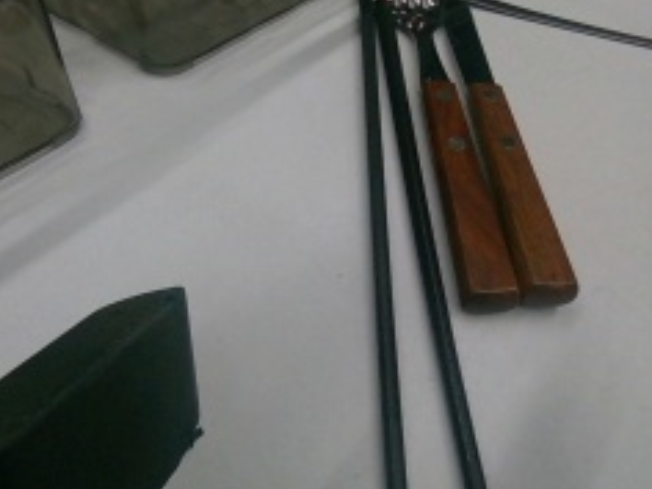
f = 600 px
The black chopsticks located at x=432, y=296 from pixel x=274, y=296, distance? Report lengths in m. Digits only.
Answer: 0.043
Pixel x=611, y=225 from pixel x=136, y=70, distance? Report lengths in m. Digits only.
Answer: 0.176
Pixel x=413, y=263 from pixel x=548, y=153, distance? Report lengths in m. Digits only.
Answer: 0.077
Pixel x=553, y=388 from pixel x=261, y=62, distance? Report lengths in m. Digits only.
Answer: 0.162
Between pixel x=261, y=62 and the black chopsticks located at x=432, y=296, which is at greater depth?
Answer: pixel x=261, y=62
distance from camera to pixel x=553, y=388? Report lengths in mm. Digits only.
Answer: 150
